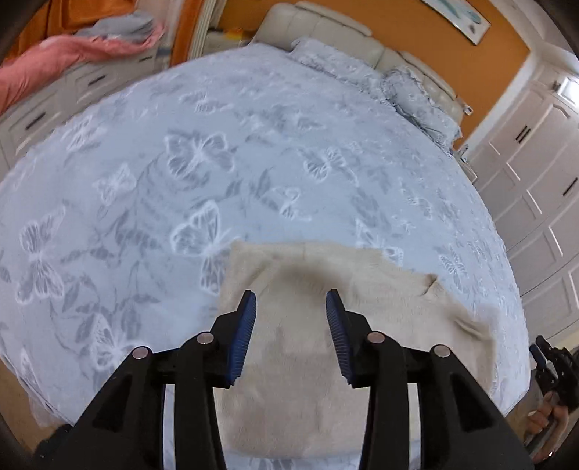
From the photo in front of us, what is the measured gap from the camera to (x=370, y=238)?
0.378m

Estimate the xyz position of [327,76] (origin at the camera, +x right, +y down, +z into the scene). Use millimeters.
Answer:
(225, -934, 1090)

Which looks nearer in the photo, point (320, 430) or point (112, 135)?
point (320, 430)

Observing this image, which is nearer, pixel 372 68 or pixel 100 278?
pixel 100 278

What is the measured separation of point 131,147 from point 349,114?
29.61 inches

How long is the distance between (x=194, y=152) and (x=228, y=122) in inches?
5.16

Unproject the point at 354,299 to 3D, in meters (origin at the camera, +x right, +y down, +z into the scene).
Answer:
(0.084, 0.084, 0.278)

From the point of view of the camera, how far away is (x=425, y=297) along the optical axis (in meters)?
0.331

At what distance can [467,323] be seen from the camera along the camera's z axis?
1.054 feet

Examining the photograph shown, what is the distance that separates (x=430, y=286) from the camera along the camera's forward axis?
0.350 meters

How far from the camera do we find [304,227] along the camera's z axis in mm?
332

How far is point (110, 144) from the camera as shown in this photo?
0.902 ft

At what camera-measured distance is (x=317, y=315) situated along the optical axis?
0.248 m

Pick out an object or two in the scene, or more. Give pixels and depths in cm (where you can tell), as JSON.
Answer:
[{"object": "cream headboard", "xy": [328, 23]}, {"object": "small cream fleece garment", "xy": [312, 350], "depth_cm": 22.1}, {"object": "butterfly-patterned bedspread", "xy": [224, 173], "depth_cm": 33.1}]

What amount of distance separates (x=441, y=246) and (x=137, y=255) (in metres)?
0.605

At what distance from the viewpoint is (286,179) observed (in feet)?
1.239

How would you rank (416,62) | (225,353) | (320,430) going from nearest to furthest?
(225,353) → (320,430) → (416,62)

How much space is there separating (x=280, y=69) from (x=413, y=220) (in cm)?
88.2
